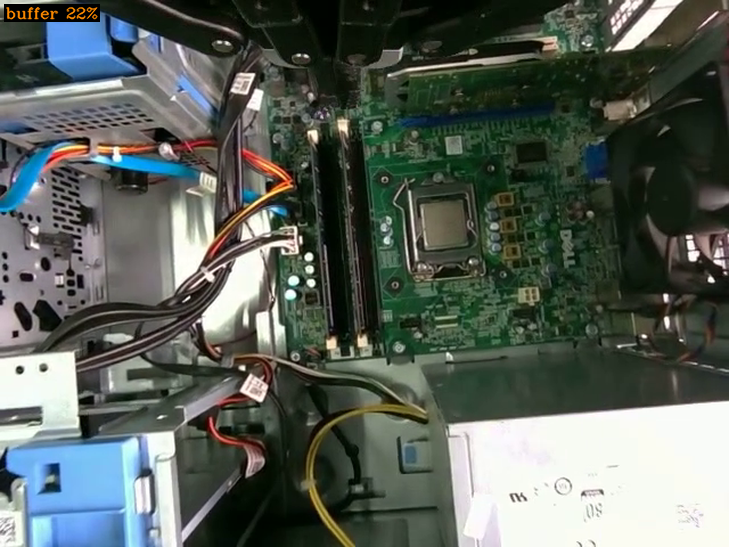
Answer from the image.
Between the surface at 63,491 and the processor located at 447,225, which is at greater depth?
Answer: processor located at 447,225
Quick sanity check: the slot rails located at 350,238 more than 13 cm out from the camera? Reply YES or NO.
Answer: YES.
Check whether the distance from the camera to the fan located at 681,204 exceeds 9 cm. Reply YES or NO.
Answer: YES.
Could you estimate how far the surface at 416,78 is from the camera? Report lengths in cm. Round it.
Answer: 25
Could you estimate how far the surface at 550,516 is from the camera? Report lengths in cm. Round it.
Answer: 17
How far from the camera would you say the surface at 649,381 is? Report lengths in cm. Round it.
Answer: 21
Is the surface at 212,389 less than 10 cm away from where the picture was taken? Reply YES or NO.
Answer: NO.
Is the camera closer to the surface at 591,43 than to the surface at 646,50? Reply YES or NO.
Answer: NO.
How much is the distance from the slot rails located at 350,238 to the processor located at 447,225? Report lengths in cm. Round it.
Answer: 7
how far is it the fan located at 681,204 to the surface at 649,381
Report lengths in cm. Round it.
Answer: 8
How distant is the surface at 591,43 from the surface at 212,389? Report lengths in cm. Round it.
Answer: 34
